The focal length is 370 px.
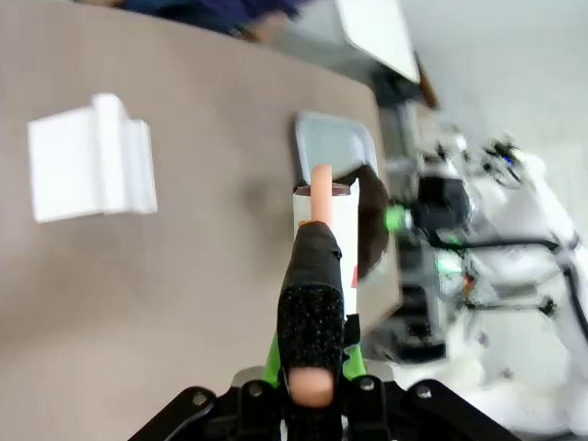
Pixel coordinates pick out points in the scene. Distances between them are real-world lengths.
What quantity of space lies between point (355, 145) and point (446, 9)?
8.896ft

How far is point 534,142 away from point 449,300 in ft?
6.820

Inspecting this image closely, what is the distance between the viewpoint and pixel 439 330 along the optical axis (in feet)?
6.674

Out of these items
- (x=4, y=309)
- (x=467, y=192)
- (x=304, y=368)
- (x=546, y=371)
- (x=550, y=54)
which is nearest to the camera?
(x=304, y=368)

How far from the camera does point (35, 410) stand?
0.935ft

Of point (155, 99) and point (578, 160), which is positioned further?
point (578, 160)

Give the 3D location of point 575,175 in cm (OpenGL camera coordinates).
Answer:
(268.1, 43.8, -280.2)

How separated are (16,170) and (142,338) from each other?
24.2 cm

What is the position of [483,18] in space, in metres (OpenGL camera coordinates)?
(1.720, 1.818, -2.703)

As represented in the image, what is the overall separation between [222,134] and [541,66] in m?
3.632

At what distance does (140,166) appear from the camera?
0.401 m

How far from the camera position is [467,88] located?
3.373m

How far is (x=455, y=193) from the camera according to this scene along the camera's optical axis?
20.85 inches

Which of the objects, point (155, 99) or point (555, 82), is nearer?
point (155, 99)

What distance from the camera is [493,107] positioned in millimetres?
3238

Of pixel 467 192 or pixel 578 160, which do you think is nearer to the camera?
pixel 467 192

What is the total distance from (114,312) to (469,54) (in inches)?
155.36

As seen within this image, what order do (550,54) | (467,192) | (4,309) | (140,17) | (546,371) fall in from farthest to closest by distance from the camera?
1. (546,371)
2. (550,54)
3. (467,192)
4. (140,17)
5. (4,309)

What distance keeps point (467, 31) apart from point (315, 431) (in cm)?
384.4

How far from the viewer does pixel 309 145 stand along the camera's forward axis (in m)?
0.720

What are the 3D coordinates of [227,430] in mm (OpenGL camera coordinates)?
(-19, -59, -92)

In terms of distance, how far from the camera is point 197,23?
556 mm

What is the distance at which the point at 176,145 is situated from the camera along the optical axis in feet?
1.546
